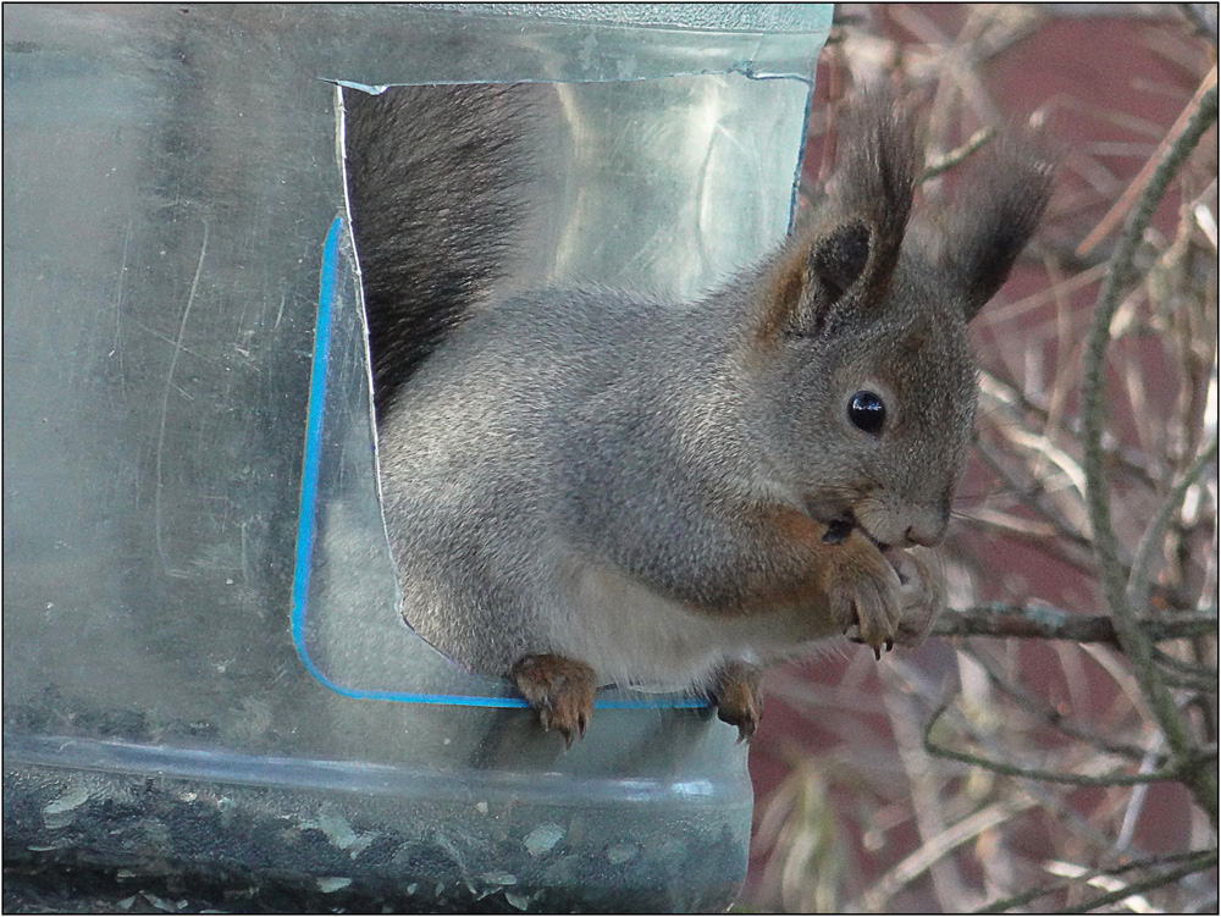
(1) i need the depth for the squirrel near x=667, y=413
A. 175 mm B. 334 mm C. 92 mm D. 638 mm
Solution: D.
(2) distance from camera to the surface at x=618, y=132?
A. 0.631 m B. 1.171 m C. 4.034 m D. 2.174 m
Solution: A.
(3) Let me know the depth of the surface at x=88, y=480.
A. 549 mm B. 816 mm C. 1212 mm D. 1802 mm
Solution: A.
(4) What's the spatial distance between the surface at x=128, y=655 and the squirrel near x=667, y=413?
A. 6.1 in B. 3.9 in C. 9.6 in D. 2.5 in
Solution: A.
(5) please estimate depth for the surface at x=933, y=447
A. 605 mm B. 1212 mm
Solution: A.
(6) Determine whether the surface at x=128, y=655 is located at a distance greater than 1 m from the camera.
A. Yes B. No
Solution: B.
